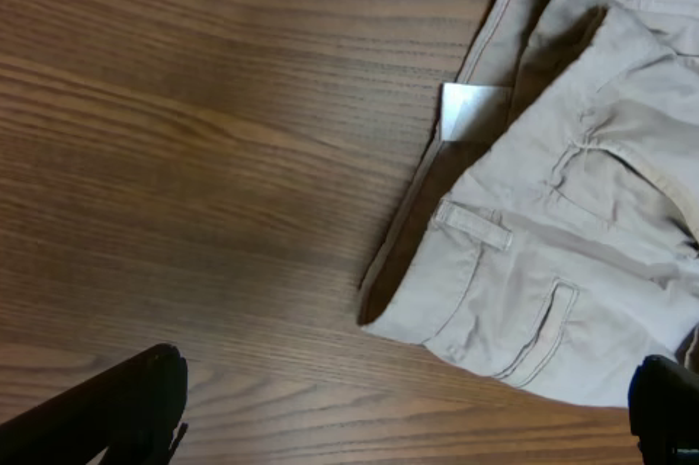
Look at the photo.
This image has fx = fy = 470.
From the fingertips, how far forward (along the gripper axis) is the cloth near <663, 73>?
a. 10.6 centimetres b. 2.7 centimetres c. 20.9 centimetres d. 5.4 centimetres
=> c
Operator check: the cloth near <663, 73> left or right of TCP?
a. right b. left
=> a
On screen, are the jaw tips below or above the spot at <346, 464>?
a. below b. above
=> b
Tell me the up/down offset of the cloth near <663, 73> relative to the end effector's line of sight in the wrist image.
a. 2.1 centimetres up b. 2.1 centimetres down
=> a
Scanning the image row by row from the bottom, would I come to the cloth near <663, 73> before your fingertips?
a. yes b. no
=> b
